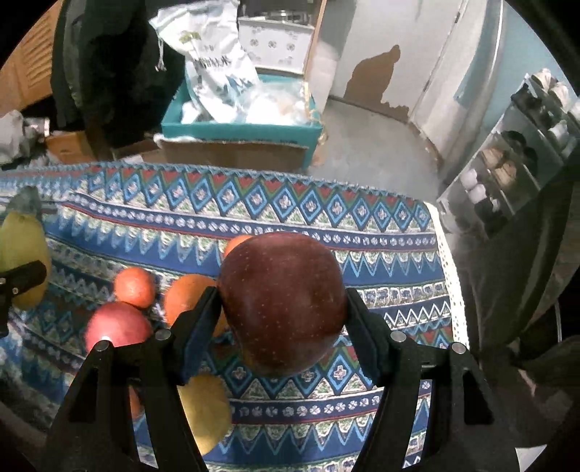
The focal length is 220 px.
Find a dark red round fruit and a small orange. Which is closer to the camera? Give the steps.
Dark red round fruit: pixel (281, 287), depth ≈ 8.5 cm
Small orange: pixel (133, 285), depth ≈ 18.1 cm
Compare the depths: 8.5 < 18.1
Answer: dark red round fruit
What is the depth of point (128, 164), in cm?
27.3
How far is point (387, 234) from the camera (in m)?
0.299
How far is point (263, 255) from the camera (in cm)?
9.4
